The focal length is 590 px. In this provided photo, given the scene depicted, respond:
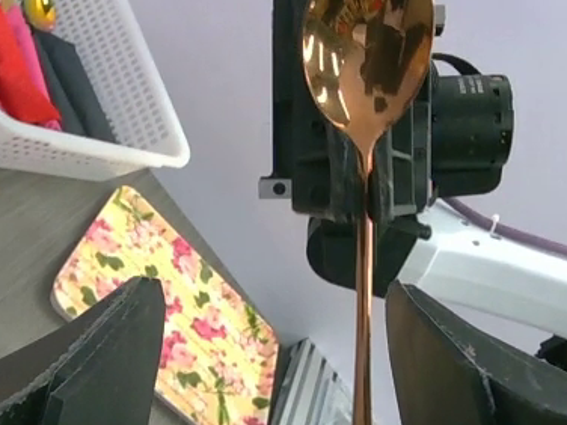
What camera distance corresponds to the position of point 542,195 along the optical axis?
74.0cm

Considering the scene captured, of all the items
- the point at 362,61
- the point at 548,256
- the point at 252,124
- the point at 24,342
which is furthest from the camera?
the point at 252,124

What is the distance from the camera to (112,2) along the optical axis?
72.4 centimetres

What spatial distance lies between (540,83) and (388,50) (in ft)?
1.898

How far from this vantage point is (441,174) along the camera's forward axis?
0.347m

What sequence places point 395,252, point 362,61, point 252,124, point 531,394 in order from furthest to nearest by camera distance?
point 252,124 → point 395,252 → point 362,61 → point 531,394

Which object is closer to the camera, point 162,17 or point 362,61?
point 362,61

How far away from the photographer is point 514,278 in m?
0.388

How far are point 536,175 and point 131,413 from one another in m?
0.710

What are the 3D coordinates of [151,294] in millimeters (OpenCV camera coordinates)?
(-30, 19, 134)

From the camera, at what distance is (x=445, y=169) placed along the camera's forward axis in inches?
13.57

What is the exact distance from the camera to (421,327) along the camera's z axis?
0.369ft

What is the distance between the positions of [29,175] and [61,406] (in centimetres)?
56.8

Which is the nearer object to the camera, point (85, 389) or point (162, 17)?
point (85, 389)

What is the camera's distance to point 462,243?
379 mm

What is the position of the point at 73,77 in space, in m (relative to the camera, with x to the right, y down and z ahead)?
(-0.243, -0.156, 0.685)

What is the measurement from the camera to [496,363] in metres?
0.090

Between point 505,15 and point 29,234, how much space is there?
56.5cm

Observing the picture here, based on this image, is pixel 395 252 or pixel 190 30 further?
pixel 190 30

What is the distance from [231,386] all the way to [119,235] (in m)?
0.214

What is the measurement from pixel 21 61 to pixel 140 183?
211 millimetres

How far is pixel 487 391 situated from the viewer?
0.080 meters

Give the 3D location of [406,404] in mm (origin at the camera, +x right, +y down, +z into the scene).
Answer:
(26, 41, 126)
